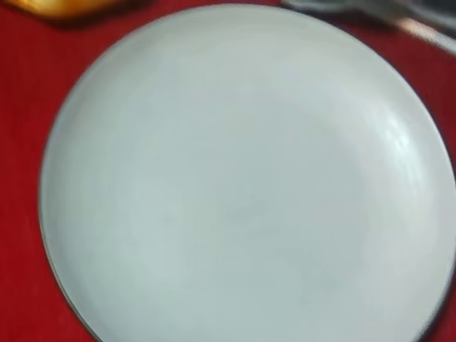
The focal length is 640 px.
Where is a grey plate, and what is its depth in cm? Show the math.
Location: (242, 200)
Edges: (58, 112), (442, 304)
Span in the image = sqrt((442 - 58)**2 + (304 - 112)**2) = 429 px
Actual span ~ 22.3 cm
Depth = focal length * actual span / span in the image = 640 * 22.3 / 429 = 33.3 cm
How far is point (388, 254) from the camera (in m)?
0.344
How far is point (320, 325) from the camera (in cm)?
33.3
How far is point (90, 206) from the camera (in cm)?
33.9
